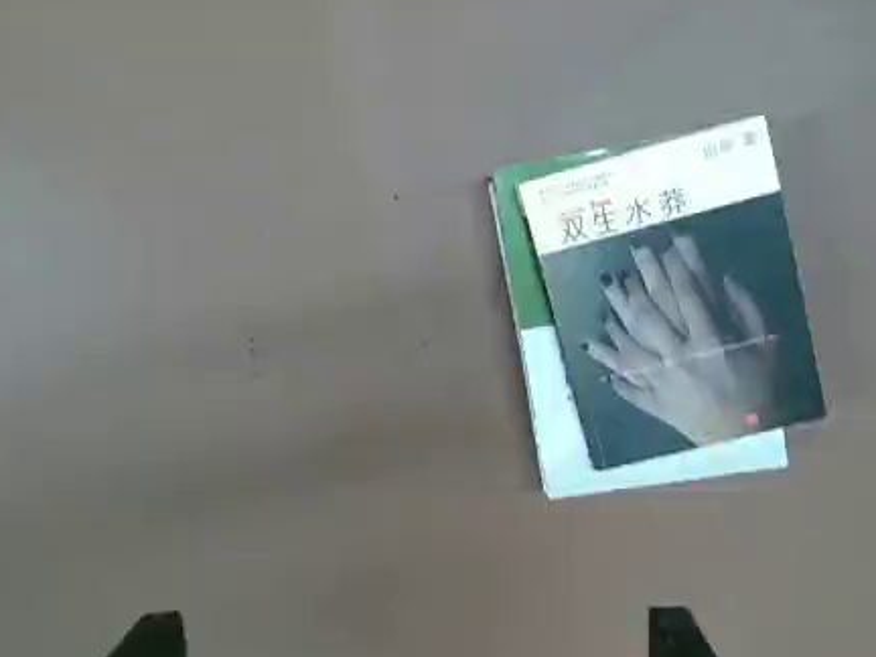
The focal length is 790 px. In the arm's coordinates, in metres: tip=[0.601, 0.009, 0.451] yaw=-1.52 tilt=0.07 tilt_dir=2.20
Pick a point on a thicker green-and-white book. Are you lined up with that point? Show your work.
Thicker green-and-white book: at (532, 337)
Going straight down, the gripper lands at: (492, 319)
Gap right in the image ≈ 0.029 m
Gap up in the image ≈ -0.007 m
Image right, in the arm's axes = (cos(yaw), sin(yaw)) = (cos(-1.52), sin(-1.52)) = (0.051, -0.999)
Image up, in the arm's axes = (-sin(yaw), cos(yaw)) = (0.999, 0.051)
Move = gap right × image right + gap up × image up = 0.029 × (0.051, -0.999) + (-0.007) × (0.999, 0.051) = (-0.006, -0.029) m
Goal = tip + move = (0.601, 0.009) + (-0.006, -0.029) = (0.595, -0.020) m
Distance to move = √((-0.006)² + (-0.029)²) = 0.030 m
Lined up (within 0.02 m)? 0.030 ≥ 0.02, so no
